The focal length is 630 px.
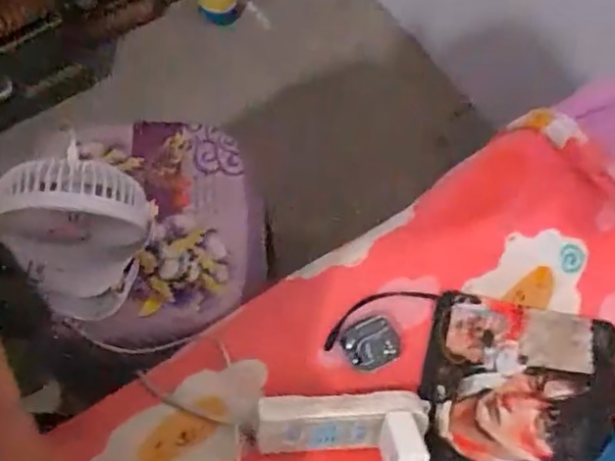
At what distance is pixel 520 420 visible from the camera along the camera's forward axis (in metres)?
0.655

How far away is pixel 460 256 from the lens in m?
0.677

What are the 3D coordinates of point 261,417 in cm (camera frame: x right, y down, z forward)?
(-4.4, 17.8, 59.0)

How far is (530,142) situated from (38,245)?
55.7 cm

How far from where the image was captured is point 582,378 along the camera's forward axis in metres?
0.672

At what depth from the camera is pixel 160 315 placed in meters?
0.714

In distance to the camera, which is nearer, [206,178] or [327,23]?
[206,178]

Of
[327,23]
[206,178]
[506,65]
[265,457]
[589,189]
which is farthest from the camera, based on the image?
[327,23]

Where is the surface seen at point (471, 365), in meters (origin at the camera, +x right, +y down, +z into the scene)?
(0.171, 0.142, 0.665)

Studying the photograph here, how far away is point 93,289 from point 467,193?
0.430 m

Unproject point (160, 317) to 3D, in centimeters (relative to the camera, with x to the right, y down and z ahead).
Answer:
(-17.0, 10.0, 71.2)

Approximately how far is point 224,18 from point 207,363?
0.902 metres

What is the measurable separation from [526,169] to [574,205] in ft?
0.210

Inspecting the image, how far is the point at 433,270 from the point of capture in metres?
0.672

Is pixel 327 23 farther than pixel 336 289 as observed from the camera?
Yes

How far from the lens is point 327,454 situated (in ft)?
2.077

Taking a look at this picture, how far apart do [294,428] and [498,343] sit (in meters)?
0.239

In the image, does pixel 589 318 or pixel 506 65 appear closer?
pixel 589 318

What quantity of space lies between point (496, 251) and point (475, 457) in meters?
0.216

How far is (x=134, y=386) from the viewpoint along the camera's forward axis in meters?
0.655

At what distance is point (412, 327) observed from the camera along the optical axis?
66.6cm

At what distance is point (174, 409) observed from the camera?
24.54 inches

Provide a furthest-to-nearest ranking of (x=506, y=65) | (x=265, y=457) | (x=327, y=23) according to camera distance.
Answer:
1. (x=327, y=23)
2. (x=506, y=65)
3. (x=265, y=457)
